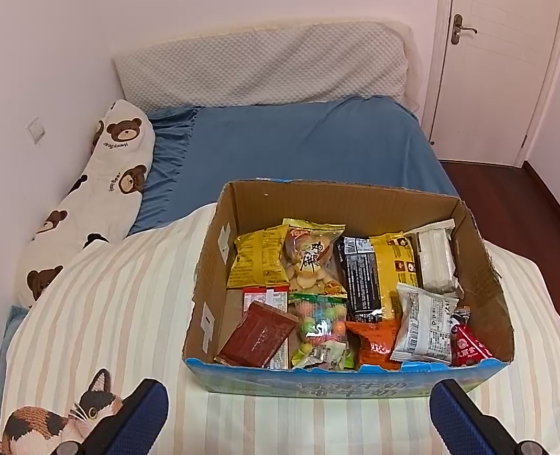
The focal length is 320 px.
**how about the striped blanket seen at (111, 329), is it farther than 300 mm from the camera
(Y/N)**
Y

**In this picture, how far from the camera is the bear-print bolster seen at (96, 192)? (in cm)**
104.1 cm

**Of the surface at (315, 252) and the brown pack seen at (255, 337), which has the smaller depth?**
the brown pack seen at (255, 337)

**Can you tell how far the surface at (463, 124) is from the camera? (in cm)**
183.5 cm

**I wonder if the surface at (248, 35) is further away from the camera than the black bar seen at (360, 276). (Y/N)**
Y

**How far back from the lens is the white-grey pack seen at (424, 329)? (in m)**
0.294 m

